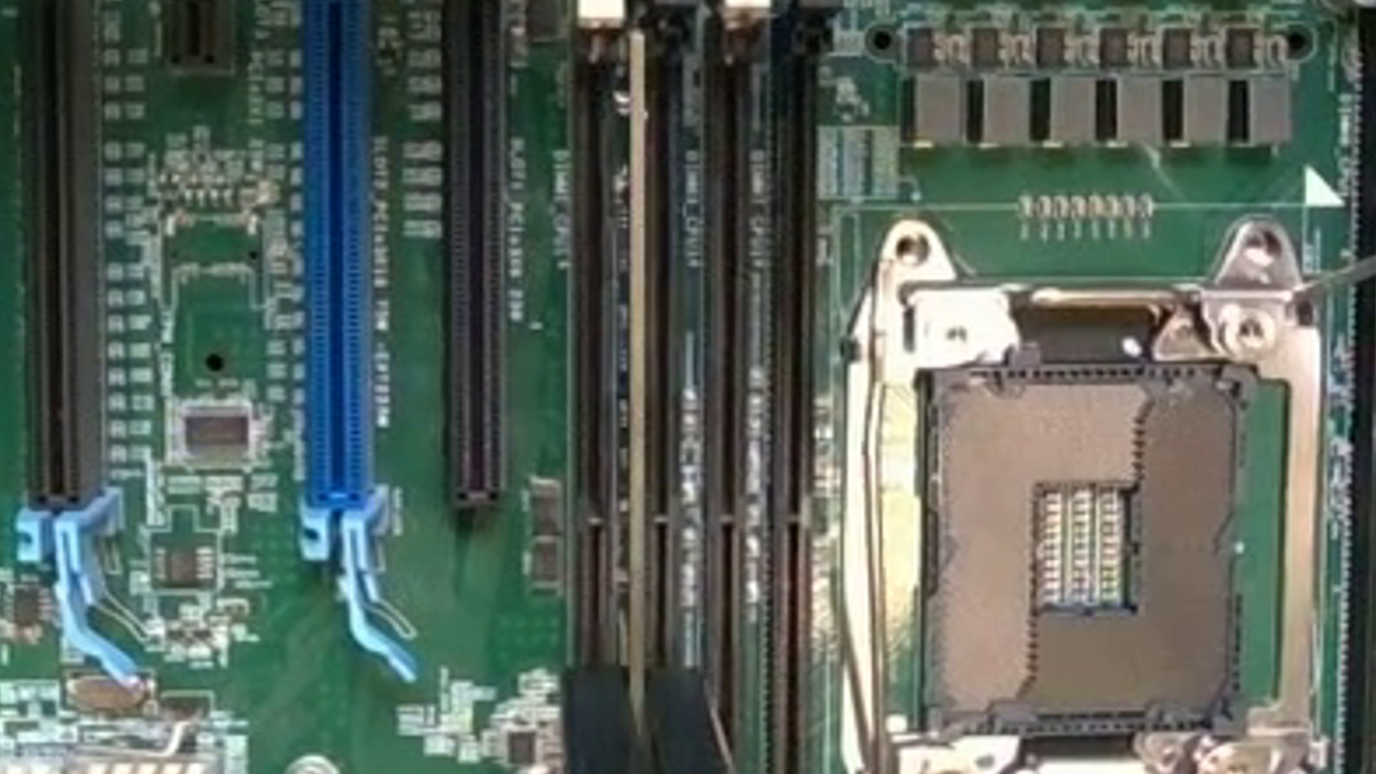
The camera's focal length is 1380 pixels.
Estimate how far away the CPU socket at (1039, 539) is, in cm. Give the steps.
Actual size ≈ 7.9 cm
Endpoints: (838, 539), (1321, 539)
Apparent size = 1321 − 838 = 483 px
Distance = focal length × actual size ÷ apparent size = 1380 × 7.9 ÷ 483 = 22.6 cm
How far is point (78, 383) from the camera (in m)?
0.207
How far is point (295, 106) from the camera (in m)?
0.211
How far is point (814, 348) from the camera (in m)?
0.214
